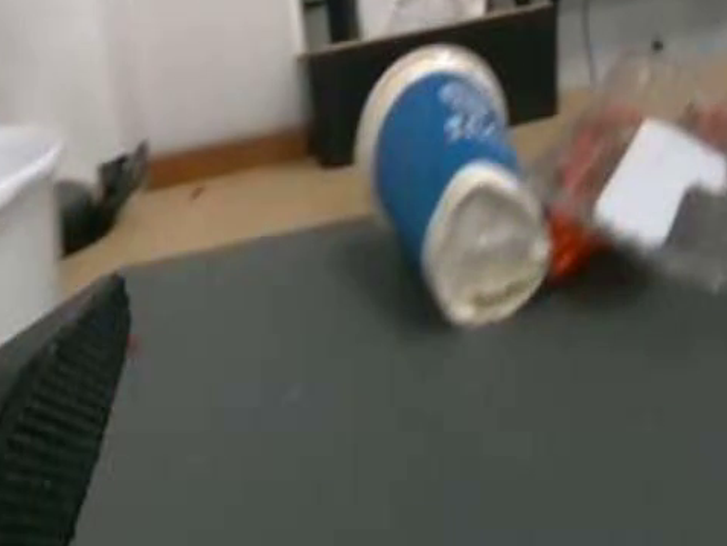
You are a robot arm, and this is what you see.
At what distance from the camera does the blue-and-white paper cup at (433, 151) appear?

about 35.1 centimetres

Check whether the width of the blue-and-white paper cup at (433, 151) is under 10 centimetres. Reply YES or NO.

YES

